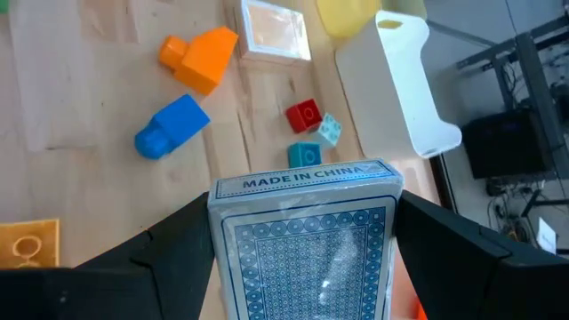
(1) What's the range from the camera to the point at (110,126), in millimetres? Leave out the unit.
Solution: 240
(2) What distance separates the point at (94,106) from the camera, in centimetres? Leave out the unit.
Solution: 23.7
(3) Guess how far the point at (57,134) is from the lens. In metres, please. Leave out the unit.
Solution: 0.219
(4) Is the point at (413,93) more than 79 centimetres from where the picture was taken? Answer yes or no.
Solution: no
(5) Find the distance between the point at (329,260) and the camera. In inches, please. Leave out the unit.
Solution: 3.8
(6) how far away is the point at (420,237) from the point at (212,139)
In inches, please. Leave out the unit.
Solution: 9.3
